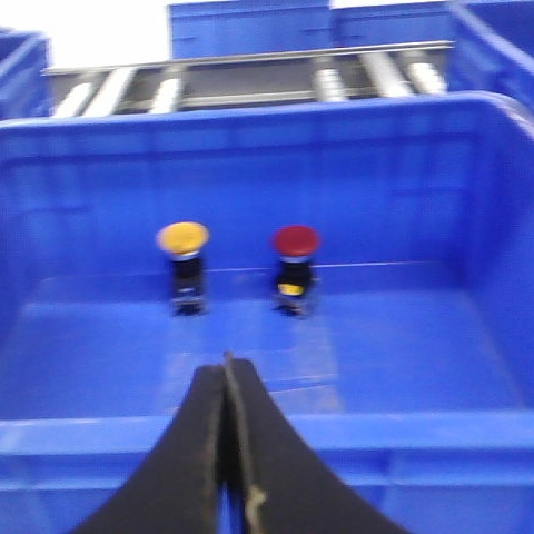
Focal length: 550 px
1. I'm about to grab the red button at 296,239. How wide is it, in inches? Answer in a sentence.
The red button at 296,239 is approximately 1.4 in in width.
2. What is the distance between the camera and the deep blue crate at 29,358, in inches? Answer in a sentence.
The range from the camera to the deep blue crate at 29,358 is 18.2 in.
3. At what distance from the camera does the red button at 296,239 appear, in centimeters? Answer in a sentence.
The camera sees the red button at 296,239 at a depth of 44.2 cm.
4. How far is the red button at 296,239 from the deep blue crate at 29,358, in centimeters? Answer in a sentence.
distance from the red button at 296,239 to the deep blue crate at 29,358 is roughly 24.3 cm
